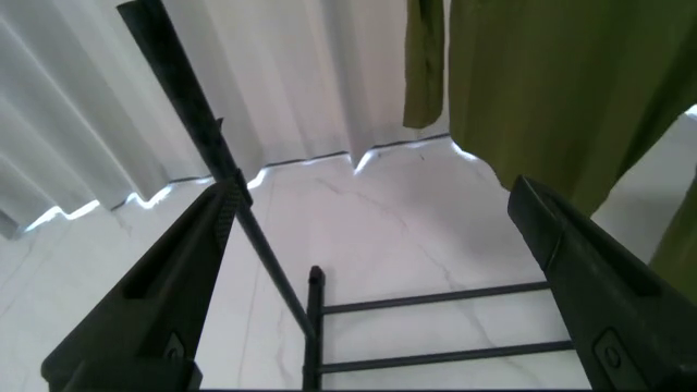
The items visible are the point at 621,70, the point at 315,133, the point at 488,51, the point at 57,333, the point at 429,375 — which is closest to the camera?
the point at 621,70

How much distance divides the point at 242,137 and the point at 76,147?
1.895ft

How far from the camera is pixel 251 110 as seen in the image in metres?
1.26

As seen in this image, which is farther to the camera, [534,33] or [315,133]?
[315,133]

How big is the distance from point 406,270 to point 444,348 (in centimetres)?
22.7

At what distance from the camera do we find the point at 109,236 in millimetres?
1273

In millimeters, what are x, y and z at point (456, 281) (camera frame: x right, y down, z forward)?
(292, 214, 901)

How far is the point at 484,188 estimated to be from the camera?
111.9 centimetres

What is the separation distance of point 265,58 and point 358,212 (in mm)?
583

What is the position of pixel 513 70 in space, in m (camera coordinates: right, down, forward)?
(0.205, -0.154, 0.419)

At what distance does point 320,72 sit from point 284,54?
4.92 inches

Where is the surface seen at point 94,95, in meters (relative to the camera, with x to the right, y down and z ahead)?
(-0.815, -0.338, 1.147)

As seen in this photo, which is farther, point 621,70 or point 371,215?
point 371,215

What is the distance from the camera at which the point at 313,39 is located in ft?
3.53

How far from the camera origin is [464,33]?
1.470 ft

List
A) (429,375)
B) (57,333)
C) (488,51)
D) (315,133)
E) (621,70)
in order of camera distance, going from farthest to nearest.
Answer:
(315,133) → (57,333) → (429,375) → (488,51) → (621,70)

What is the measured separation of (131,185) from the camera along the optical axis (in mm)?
1323

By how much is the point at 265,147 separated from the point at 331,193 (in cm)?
33.7

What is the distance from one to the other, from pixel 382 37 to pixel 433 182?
19.28 inches

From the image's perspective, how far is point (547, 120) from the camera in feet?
1.36

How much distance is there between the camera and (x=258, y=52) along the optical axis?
1.12 metres

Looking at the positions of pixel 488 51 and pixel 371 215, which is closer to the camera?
pixel 488 51

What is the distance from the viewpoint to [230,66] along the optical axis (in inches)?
45.26
